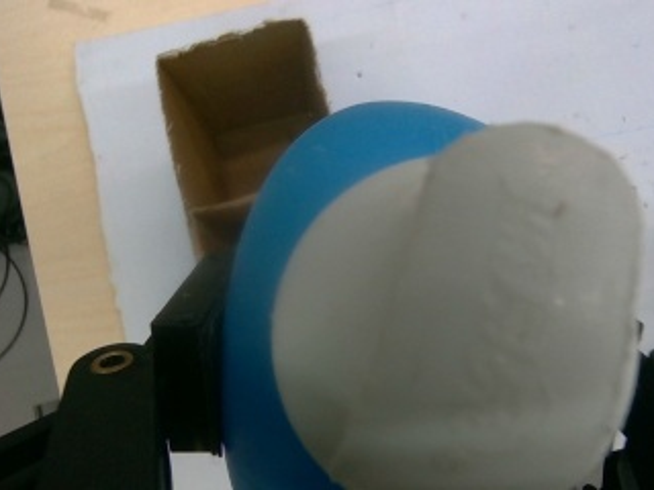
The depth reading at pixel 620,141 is 43.4 centimetres.
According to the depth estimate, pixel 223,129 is 42.7 centimetres from the camera.
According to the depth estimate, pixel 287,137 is 43.7 centimetres from the camera.
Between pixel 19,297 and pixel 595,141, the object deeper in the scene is pixel 19,297.
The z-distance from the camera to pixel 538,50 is 43.9 centimetres.
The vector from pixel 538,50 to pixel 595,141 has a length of 10.8 centimetres.
